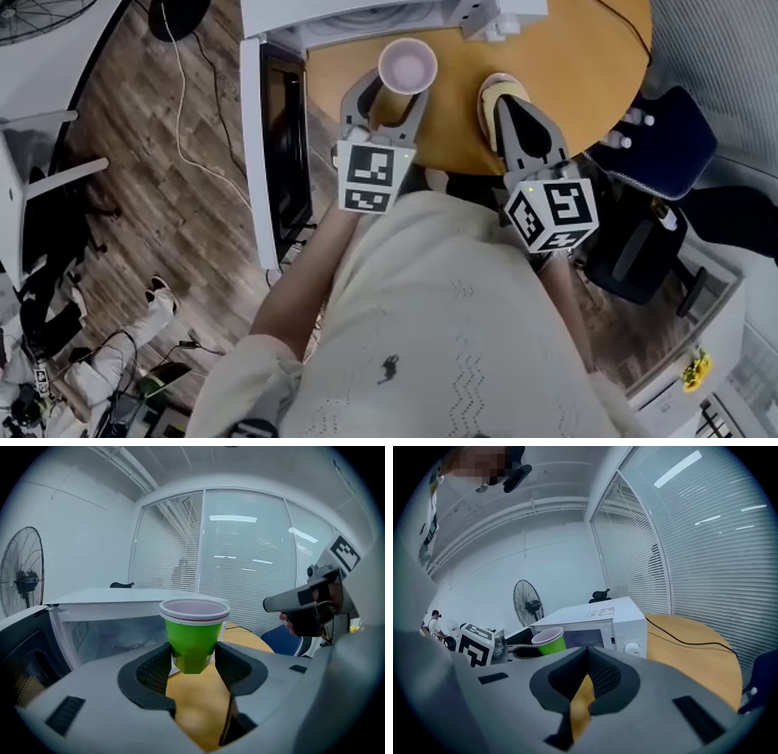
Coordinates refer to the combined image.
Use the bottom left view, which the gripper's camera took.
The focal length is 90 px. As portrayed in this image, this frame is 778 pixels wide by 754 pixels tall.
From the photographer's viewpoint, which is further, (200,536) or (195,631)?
(200,536)

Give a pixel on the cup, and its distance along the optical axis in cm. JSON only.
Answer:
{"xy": [193, 633], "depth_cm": 8.2}

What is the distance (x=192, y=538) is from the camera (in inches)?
37.46

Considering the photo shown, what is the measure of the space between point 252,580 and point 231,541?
18.35 inches

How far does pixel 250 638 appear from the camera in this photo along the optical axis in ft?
1.71

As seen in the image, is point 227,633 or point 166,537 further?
point 166,537

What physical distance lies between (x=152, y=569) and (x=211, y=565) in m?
0.79

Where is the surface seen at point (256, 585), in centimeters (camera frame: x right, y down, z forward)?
(65.2, -13.3, 80.9)

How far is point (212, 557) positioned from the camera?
91.2 centimetres

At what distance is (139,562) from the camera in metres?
1.23

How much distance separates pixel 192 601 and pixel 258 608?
0.98 metres

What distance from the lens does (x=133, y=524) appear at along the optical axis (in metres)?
1.16

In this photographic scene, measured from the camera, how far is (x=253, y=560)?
2.597 ft

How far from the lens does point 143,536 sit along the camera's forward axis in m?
1.18

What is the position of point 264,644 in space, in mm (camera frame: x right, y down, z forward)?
(444, 285, 439)

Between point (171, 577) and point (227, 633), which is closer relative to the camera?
point (227, 633)

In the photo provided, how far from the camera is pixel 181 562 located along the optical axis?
1022 mm

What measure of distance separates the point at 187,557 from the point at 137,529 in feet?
3.75
